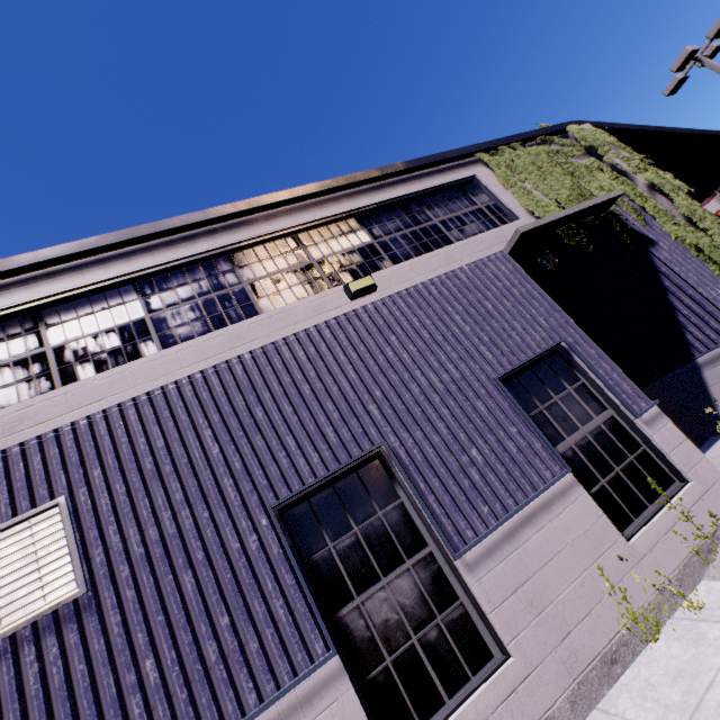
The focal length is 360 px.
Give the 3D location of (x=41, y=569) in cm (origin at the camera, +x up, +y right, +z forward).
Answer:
(-202, -307, 347)

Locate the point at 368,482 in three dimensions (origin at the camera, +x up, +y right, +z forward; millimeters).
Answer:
(-1510, 104, 4453)

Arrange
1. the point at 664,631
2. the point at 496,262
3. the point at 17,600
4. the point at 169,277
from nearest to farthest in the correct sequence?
the point at 17,600
the point at 664,631
the point at 169,277
the point at 496,262

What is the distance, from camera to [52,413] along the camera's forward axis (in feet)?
13.8

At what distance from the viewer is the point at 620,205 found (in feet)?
26.0

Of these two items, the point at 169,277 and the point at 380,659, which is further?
the point at 169,277

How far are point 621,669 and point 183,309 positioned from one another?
22.3 ft

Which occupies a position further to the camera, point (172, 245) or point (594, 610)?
point (172, 245)

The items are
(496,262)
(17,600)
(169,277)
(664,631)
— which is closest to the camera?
(17,600)

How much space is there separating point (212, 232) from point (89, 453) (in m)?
3.72

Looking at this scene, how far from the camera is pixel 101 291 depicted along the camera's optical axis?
207 inches

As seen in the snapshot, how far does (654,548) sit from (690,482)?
49.7 inches

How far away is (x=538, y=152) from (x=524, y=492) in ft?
25.9

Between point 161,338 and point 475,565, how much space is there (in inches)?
194

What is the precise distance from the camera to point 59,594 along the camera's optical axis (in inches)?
134

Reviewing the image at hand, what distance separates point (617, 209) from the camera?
7809 mm

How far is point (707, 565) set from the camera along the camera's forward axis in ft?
14.4

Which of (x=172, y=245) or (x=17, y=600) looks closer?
(x=17, y=600)

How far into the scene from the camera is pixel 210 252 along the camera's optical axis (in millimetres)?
5781

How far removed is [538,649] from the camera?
3719 millimetres

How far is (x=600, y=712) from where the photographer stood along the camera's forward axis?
346 cm

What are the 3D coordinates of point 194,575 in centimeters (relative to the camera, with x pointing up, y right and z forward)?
(-217, -167, 363)

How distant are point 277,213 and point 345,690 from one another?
6548 millimetres
